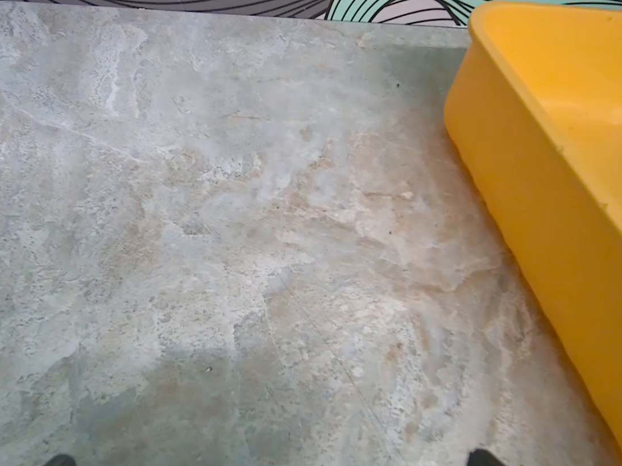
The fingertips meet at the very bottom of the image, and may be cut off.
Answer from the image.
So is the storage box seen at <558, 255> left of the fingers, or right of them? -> right
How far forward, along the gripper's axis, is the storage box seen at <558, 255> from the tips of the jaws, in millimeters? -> 102 mm
